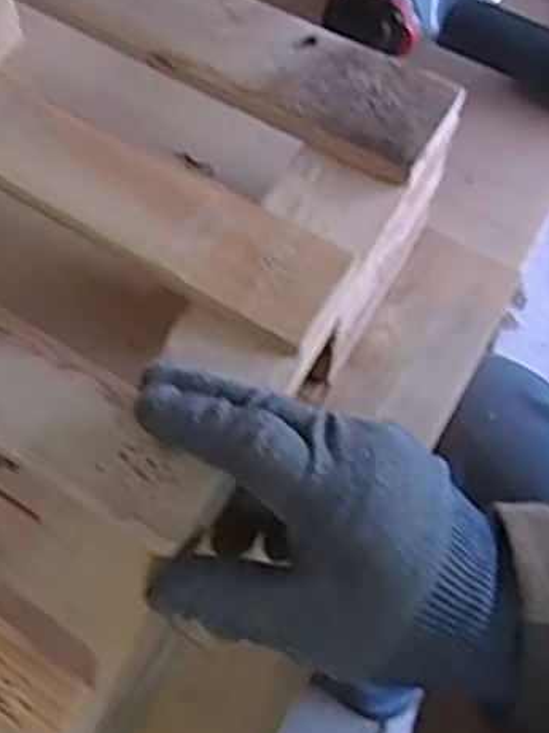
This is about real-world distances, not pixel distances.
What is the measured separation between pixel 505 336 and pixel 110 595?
884 mm

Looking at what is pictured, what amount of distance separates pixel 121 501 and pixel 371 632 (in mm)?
101

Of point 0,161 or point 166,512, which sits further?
point 0,161

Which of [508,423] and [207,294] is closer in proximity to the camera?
[207,294]

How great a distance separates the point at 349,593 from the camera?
323mm

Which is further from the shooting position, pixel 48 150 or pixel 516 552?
pixel 48 150

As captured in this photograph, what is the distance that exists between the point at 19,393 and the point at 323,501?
0.428 ft

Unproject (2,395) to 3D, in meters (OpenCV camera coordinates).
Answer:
(-0.109, 0.012, 0.360)

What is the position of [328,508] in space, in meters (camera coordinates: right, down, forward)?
(0.018, 0.048, 0.319)

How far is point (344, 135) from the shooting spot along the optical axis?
1.379 feet

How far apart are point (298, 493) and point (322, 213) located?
0.15 m

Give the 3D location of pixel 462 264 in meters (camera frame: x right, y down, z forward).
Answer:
(0.106, -0.058, 0.526)

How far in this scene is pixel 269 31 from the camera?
0.44 metres

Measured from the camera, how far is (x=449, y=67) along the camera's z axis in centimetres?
57.7

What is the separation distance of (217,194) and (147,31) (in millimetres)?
103

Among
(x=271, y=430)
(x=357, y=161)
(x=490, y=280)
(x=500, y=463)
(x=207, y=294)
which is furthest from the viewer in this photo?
(x=500, y=463)

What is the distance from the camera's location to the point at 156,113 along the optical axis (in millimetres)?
569

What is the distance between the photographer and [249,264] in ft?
1.28

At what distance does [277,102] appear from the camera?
42.4 centimetres

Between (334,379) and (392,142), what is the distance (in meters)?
0.14

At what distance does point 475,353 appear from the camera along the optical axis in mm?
511

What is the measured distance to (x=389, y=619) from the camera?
0.32m

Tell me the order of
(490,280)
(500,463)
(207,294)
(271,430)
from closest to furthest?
(271,430) → (207,294) → (490,280) → (500,463)
